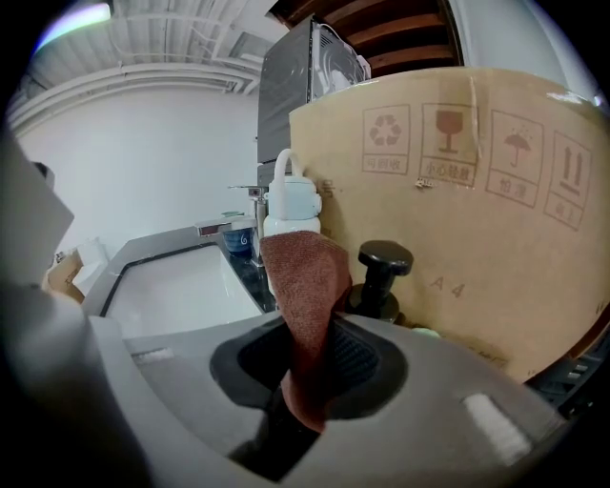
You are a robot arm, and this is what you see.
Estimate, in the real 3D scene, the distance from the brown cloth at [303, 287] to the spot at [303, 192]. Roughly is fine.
13 cm.

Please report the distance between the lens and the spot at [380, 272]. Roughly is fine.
9 cm.

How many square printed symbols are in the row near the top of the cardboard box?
Four

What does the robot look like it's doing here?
Handling a cloth near a sink, maybe for wiping

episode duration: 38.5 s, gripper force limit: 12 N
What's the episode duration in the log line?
The episode duration is 38.5 s.

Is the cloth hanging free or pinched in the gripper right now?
It's pinched between the gripper's jaws.

